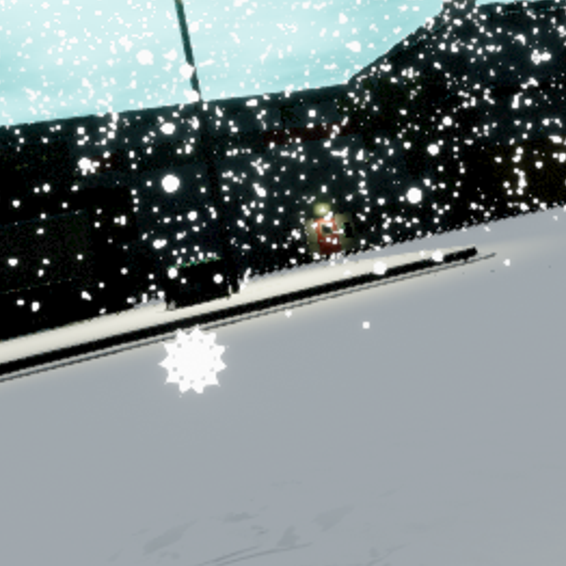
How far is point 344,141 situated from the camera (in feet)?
148

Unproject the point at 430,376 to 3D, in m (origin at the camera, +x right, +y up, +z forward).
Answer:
(1.01, -0.59, 4.86)

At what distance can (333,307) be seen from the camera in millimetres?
11500

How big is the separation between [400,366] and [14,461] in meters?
2.89

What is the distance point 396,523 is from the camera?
8.88ft

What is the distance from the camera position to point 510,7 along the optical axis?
4925 cm

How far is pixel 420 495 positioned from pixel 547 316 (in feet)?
12.5

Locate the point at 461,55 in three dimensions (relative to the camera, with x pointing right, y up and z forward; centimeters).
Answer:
(1320, 1690, 4834)

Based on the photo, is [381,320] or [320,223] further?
[320,223]

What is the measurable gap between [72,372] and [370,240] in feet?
119

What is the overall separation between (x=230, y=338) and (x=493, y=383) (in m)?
6.41

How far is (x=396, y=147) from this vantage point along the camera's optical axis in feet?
152

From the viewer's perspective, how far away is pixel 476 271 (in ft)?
40.2

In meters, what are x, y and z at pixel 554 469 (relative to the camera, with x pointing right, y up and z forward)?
(1.06, -0.70, 2.85)

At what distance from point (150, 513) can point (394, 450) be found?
1169 millimetres

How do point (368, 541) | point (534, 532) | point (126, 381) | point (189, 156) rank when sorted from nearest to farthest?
point (534, 532)
point (368, 541)
point (126, 381)
point (189, 156)

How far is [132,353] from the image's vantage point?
37.8ft

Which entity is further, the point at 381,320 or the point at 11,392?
the point at 11,392

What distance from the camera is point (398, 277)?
1395 centimetres

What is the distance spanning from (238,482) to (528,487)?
1423mm

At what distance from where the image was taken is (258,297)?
47.6ft

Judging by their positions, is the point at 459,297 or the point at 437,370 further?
the point at 459,297

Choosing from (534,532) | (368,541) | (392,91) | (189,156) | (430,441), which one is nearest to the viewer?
(534,532)
